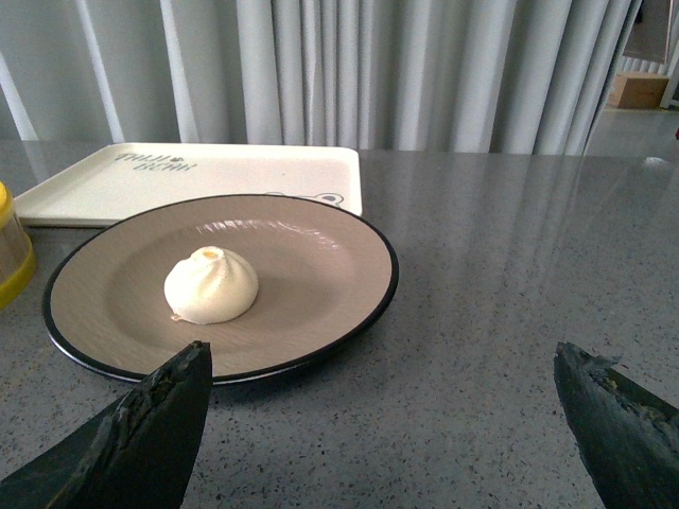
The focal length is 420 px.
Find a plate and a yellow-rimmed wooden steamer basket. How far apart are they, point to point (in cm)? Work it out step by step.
Plate: pixel (326, 267), depth: about 32.2 cm
Yellow-rimmed wooden steamer basket: pixel (17, 257), depth: about 33.1 cm
Gap in the image plane: about 24.5 cm
Depth gap = 33.1 - 32.2 = 0.9 cm
Total distance = sqrt(gap in the image plane^2 + depth gap^2) = sqrt(24.5^2 + 0.9^2) = 24.5 cm
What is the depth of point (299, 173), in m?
0.580
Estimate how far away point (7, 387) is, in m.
0.253
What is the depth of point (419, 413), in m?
0.241
